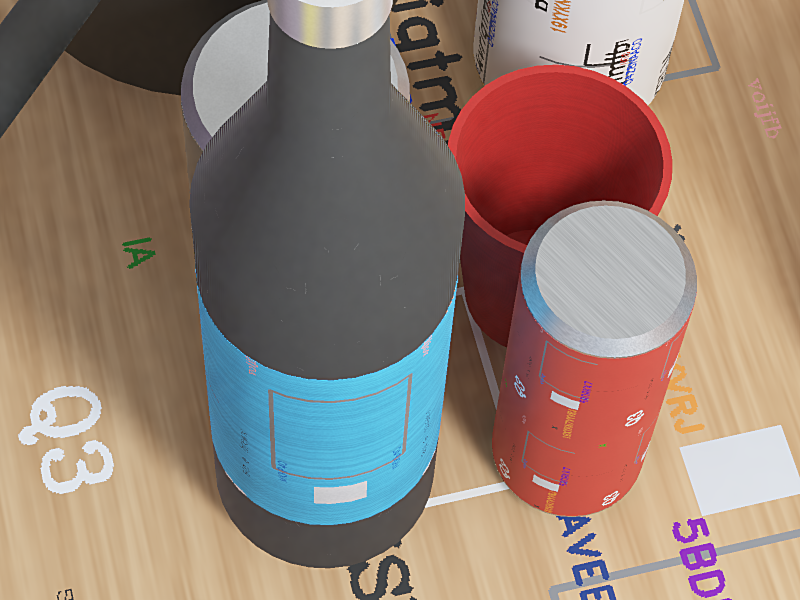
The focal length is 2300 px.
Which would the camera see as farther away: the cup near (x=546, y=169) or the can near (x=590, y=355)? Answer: cup
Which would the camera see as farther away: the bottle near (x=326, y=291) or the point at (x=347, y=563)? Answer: point at (x=347, y=563)
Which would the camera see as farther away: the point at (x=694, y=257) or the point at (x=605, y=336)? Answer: point at (x=694, y=257)
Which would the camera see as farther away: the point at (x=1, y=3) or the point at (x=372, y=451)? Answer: point at (x=1, y=3)
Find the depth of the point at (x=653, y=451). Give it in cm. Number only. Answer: 80.6
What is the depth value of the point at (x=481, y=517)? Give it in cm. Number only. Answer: 79.3
